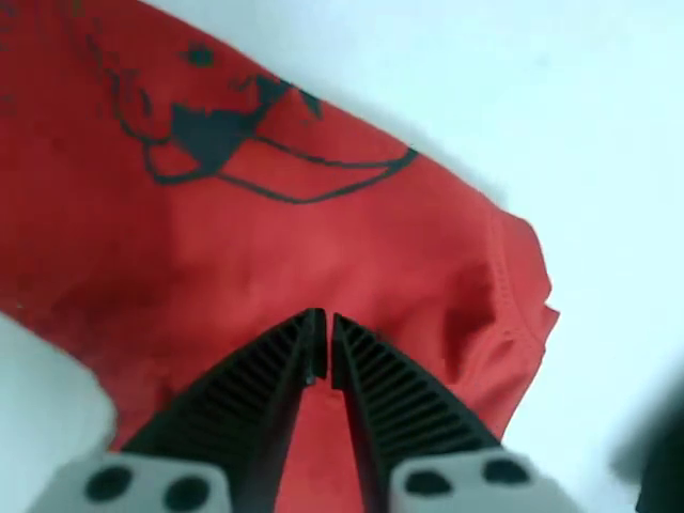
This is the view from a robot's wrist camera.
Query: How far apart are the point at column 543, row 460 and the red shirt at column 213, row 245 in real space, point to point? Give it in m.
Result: They're about 0.178 m apart.
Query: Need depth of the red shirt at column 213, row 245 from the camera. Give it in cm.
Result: The depth is 19.1 cm.
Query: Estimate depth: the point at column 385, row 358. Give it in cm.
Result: I'd estimate 11.3 cm.
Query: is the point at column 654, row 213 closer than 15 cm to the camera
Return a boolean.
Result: False
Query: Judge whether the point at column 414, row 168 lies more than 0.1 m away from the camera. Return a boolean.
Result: True
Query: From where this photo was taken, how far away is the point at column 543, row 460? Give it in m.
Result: The point at column 543, row 460 sits about 0.226 m away.
